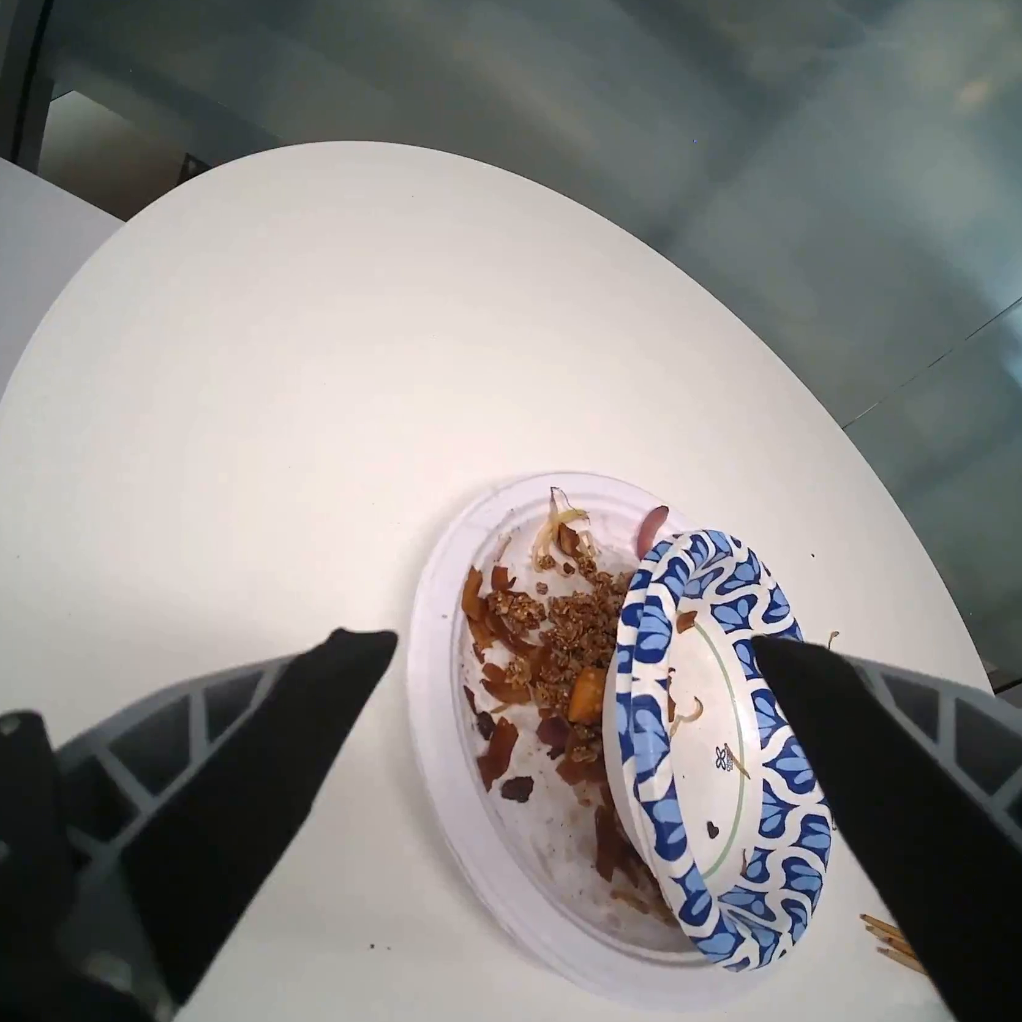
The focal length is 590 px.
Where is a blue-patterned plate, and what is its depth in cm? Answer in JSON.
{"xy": [713, 768], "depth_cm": 29.3}
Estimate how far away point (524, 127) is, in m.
0.754
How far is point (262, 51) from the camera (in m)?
0.677
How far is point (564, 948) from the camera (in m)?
0.187
